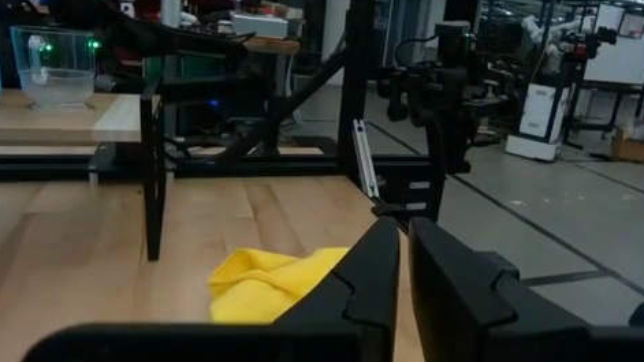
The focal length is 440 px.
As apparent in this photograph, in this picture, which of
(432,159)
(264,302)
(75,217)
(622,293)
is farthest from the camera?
(622,293)

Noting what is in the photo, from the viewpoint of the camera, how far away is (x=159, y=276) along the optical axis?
1.592ft

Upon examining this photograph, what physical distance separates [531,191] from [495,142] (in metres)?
1.169

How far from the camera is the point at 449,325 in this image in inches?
2.93

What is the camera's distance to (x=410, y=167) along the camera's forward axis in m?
0.874

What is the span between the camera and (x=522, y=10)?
16.881 ft

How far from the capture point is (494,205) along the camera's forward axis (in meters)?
3.025

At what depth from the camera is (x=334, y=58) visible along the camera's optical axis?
29.89 inches

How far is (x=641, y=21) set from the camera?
4205mm

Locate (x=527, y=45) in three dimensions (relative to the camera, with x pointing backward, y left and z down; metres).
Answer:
(-4.729, -2.322, -1.532)

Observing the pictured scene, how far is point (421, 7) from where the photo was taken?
17.499 feet

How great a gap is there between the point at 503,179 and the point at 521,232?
3.629 ft

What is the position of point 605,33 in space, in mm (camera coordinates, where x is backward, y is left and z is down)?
(-4029, -2798, -1460)

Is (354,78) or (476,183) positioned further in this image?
(476,183)

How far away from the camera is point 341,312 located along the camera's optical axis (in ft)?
0.206

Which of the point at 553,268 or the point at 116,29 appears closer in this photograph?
the point at 116,29

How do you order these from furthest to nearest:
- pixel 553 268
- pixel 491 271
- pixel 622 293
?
pixel 553 268 > pixel 622 293 > pixel 491 271

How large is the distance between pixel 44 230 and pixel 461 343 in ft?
1.978

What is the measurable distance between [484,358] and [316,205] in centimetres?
63.9

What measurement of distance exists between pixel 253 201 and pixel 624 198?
3731 mm

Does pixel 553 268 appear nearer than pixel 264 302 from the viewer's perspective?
No

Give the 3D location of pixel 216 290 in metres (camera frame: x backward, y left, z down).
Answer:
(-0.420, 0.094, 0.099)

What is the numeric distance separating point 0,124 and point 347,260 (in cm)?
46.9
